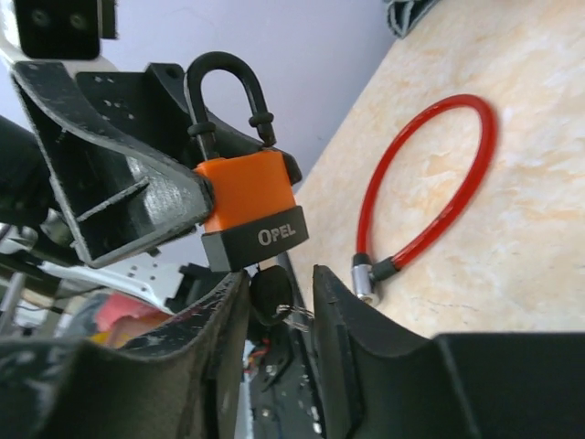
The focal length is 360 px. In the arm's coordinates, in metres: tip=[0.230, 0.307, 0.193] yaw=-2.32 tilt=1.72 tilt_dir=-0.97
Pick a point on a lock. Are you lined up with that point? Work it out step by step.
Lock: at (254, 223)
Spot straight below the gripper: (283, 271)
Offset right in the image ≈ 0.011 m, ignoring height (the point only appears left of the landing spot because of the viewpoint)
Offset up in the image ≈ 0.004 m
Image right, in the arm's axes = (cos(yaw), sin(yaw)) = (cos(-2.32), sin(-2.32)) = (-0.681, -0.732)
Image up, in the arm's axes = (-sin(yaw), cos(yaw)) = (0.732, -0.681)
Move = offset right * image right + offset up * image up = 0.011 * (-0.681, -0.732) + 0.004 * (0.732, -0.681) = (-0.005, -0.011) m
Target = tip + move = (0.230, 0.307) + (-0.005, -0.011) = (0.225, 0.296) m
Distance to move = sqrt((-0.005)^2 + (-0.011)^2) = 0.012 m
Lined up (within 0.02 m)? 0.012 < 0.02, so yes
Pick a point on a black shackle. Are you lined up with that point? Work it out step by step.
Black shackle: at (210, 61)
Spot straight below the gripper: (283, 271)
Offset right in the image ≈ 0.043 m, ignoring height (the point only appears left of the landing spot because of the viewpoint)
Offset up in the image ≈ 0.040 m
Image right, in the arm's axes = (cos(yaw), sin(yaw)) = (cos(-2.32), sin(-2.32)) = (-0.681, -0.732)
Image up, in the arm's axes = (-sin(yaw), cos(yaw)) = (0.732, -0.681)
Move = offset right * image right + offset up * image up = 0.043 * (-0.681, -0.732) + 0.040 * (0.732, -0.681) = (0.000, -0.059) m
Target = tip + move = (0.230, 0.307) + (0.000, -0.059) = (0.230, 0.248) m
Distance to move = sqrt(0.000^2 + (-0.059)^2) = 0.059 m
Lined up (within 0.02 m)? 0.059 >= 0.02, so no
